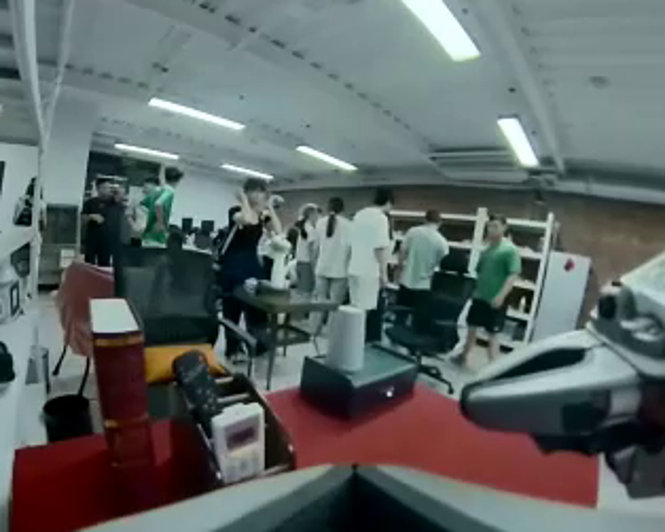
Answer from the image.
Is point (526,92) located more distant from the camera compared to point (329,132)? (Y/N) N
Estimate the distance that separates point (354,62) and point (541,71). approx. 1.69 m
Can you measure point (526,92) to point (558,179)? approx. 2.16 m
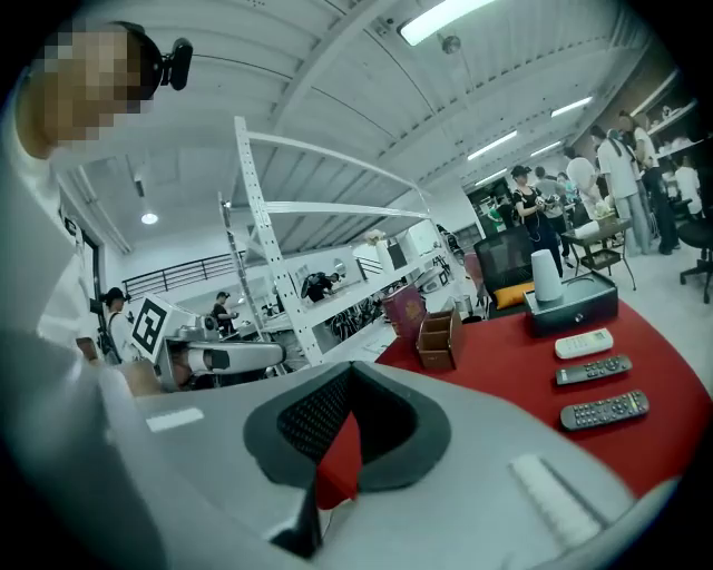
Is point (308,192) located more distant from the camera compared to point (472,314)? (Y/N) N
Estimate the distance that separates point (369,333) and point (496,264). approx. 1.19 m
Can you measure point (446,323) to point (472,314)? approx. 2.09 m
